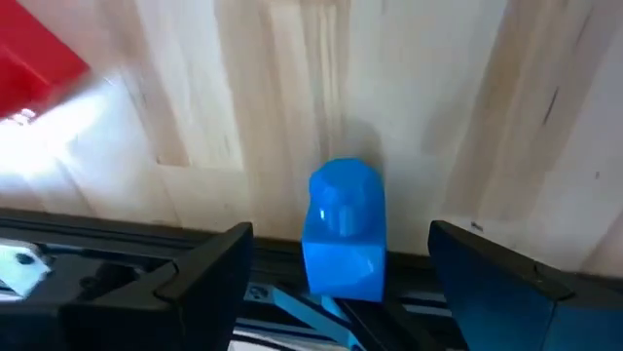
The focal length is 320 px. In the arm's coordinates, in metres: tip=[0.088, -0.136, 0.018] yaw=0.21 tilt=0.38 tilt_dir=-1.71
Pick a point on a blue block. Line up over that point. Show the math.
Blue block: at (345, 243)
Spot straight below the gripper: (344, 220)
Gap right in the picture ≈ 0.000 m
Gap up in the picture ≈ -0.007 m
Picture right, in the arm's axes = (cos(yaw), sin(yaw)) = (cos(0.21), sin(0.21)) = (0.978, 0.208)
Picture up, in the arm's axes = (-sin(yaw), cos(yaw)) = (-0.208, 0.978)
Move = gap right · picture right + gap up · picture up = 0.000 · (0.978, 0.208) + (-0.007) · (-0.208, 0.978) = (0.001, -0.007) m
New position = tip + move = (0.088, -0.136) + (0.001, -0.007) = (0.089, -0.143) m
Distance to move = √(0.001² + (-0.007)²) = 0.007 m
Lined up already (within 0.02 m)? 0.007 < 0.02, so yes
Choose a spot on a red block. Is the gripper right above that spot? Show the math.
Red block: at (42, 67)
Spot straight below the gripper: (344, 220)
Gap right in the picture ≈ -0.110 m
Gap up in the picture ≈ 0.044 m
Picture right, in the arm's axes = (cos(yaw), sin(yaw)) = (cos(0.21), sin(0.21)) = (0.978, 0.208)
Picture up, in the arm's axes = (-sin(yaw), cos(yaw)) = (-0.208, 0.978)
Move = gap right · picture right + gap up · picture up = -0.110 · (0.978, 0.208) + 0.044 · (-0.208, 0.978) = (-0.117, 0.020) m
New position = tip + move = (0.088, -0.136) + (-0.117, 0.020) = (-0.029, -0.116) m
Distance to move = √((-0.117)² + 0.020²) = 0.119 m
Lined up (within 0.02 m)? 0.119 ≥ 0.02, so no
